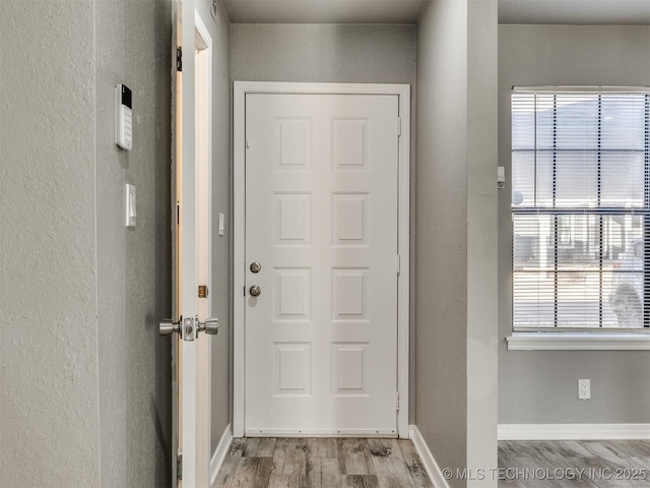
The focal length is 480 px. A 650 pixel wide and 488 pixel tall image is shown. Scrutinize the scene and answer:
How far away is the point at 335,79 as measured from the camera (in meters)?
2.94

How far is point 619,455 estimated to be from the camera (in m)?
2.73

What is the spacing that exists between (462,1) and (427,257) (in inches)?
50.1

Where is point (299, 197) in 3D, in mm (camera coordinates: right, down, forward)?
(-158, -283, 2938)

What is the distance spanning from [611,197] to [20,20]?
314 cm

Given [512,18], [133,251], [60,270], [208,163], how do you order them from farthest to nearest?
[512,18] > [208,163] > [133,251] > [60,270]

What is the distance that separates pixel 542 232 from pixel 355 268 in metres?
1.19

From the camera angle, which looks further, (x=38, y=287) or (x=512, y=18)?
(x=512, y=18)

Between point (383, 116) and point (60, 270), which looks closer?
point (60, 270)

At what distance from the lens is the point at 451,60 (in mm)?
2197

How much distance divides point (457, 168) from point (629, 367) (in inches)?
75.5

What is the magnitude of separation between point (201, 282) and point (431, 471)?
4.96 ft

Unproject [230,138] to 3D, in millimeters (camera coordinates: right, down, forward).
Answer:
(-576, -638, 2914)

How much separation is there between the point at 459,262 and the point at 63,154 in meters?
1.56

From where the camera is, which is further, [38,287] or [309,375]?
[309,375]

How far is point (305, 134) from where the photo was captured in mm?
2941

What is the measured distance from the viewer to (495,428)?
191 centimetres

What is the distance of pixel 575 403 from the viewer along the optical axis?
298 cm

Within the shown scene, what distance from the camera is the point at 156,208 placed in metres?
1.49

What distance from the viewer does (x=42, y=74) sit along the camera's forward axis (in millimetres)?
1047

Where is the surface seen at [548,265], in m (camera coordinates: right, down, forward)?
(1.39, 0.14, 2.98)

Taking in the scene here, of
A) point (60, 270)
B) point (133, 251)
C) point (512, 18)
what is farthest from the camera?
point (512, 18)

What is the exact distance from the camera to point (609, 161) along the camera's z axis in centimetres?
299
